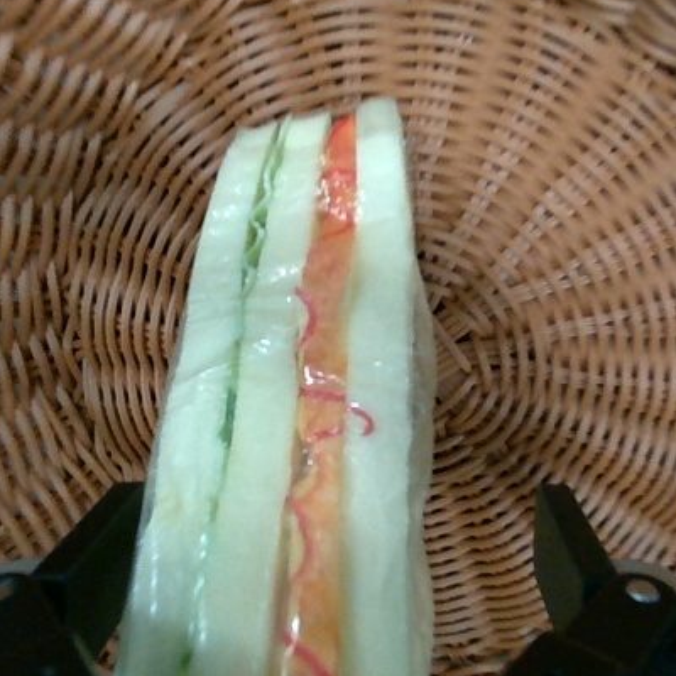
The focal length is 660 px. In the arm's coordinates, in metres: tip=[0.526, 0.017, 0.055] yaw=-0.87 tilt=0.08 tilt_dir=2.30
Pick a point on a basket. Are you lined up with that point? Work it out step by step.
Basket: at (659, 73)
Where the gripper would land: (348, 494)
Offset right in the image ~ 0.083 m
Offset up in the image ~ 0.106 m
Image right, in the arm's axes = (cos(yaw), sin(yaw)) = (cos(-0.87), sin(-0.87)) = (0.645, -0.764)
Image up, in the arm's axes = (-sin(yaw), cos(yaw)) = (0.764, 0.645)
Move = offset right * image right + offset up * image up = 0.083 * (0.645, -0.764) + 0.106 * (0.764, 0.645) = (0.135, 0.005) m
Target = tip + move = (0.526, 0.017) + (0.135, 0.005) = (0.661, 0.022) m
Length of the move = sqrt(0.135**2 + 0.005**2) = 0.135 m
Lined up (within 0.02 m)? 0.135 >= 0.02, so no
